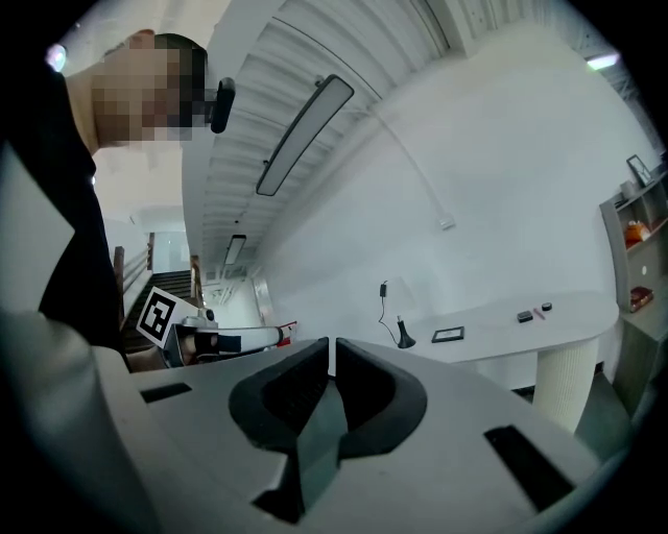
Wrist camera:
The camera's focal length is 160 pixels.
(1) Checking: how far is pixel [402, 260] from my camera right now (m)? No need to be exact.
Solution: 1.08 metres
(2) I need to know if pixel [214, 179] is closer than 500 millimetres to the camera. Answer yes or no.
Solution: no
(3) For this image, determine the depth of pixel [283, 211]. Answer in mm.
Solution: 2220 millimetres
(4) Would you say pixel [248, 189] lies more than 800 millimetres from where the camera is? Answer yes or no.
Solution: yes
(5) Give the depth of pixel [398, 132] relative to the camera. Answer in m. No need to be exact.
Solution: 0.97 metres
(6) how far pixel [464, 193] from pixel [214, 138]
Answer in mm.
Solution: 1875 millimetres
